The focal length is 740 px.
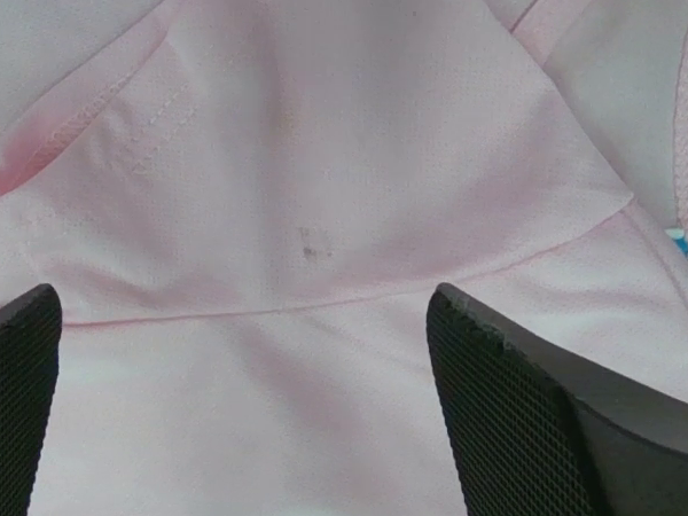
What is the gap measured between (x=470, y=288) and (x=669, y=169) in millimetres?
66

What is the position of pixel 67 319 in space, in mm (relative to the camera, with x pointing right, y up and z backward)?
(-93, -21, -241)

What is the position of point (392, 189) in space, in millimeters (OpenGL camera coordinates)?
(14, 21, -226)

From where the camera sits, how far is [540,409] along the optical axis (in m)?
0.10

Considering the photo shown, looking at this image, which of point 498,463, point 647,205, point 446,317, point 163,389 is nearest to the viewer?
point 498,463

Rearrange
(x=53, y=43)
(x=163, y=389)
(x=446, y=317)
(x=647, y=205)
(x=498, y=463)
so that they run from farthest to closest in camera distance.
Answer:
(x=163, y=389) > (x=647, y=205) > (x=53, y=43) > (x=446, y=317) > (x=498, y=463)

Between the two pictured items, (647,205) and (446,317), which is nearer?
(446,317)

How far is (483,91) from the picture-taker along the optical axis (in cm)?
21.5

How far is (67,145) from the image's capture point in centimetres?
21.8

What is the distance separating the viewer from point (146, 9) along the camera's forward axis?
0.20m

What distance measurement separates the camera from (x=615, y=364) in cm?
24.9

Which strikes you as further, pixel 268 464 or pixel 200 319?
pixel 268 464

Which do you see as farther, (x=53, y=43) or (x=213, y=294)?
(x=213, y=294)

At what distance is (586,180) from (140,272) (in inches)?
5.49

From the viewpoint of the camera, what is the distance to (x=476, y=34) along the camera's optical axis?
209mm

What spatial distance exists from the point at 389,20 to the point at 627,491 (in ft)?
0.52

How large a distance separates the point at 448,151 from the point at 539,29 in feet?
0.14

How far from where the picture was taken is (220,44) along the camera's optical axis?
8.19 inches

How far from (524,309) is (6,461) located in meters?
0.17

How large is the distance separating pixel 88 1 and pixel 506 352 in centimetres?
16.0

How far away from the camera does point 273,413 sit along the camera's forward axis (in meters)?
0.26

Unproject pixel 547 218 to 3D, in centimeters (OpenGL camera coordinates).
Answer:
(6.0, 1.2, -23.0)

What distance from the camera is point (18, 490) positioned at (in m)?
0.12
